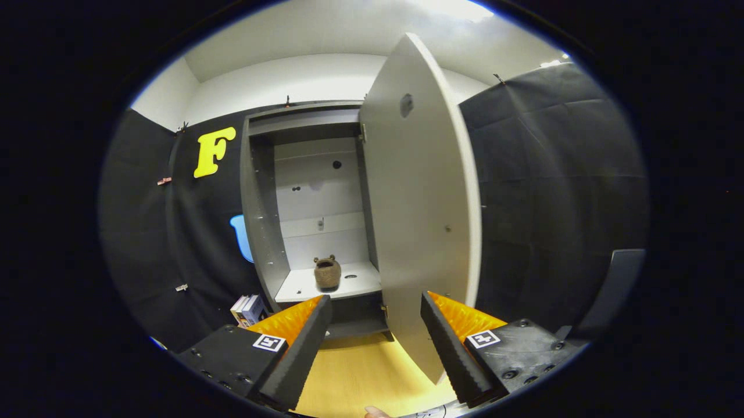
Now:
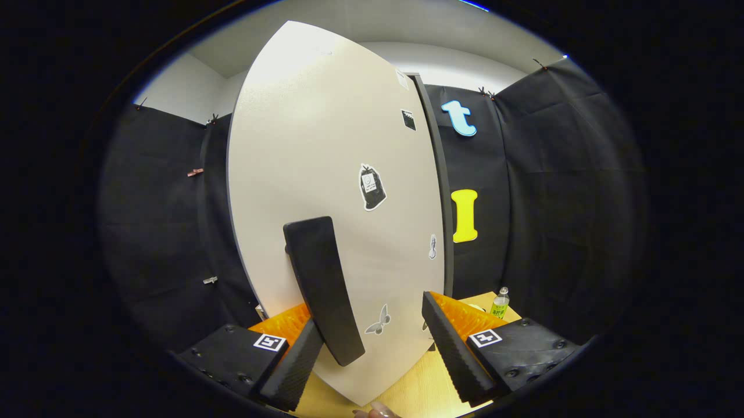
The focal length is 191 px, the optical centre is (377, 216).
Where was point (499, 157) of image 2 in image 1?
hidden
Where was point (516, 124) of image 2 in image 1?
hidden
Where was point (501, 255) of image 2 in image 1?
hidden
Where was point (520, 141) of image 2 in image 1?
hidden
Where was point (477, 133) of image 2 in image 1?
hidden
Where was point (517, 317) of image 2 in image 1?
hidden
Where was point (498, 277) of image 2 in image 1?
hidden
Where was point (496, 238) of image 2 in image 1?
hidden
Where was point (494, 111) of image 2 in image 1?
hidden
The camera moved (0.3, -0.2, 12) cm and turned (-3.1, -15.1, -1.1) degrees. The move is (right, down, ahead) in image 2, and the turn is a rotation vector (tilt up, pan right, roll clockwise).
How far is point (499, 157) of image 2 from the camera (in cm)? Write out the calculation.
Same point in image 1: hidden, so can't triangulate
Depth by eye ≈ 89.3 cm
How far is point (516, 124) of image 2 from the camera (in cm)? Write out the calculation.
Same point in image 1: hidden, so can't triangulate
Depth by eye ≈ 76.5 cm
